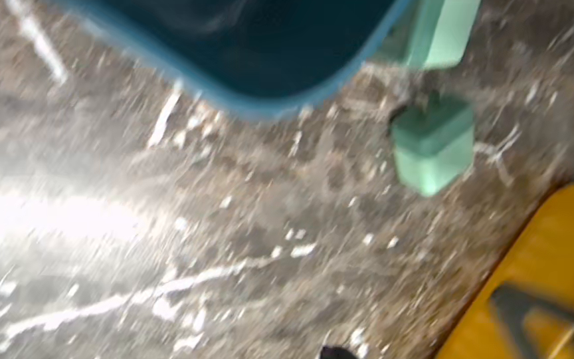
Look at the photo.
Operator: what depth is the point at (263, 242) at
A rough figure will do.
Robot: Estimated at 11in.
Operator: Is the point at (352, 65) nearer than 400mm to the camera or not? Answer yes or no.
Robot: yes
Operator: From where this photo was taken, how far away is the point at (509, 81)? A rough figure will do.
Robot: Roughly 15in from the viewpoint.
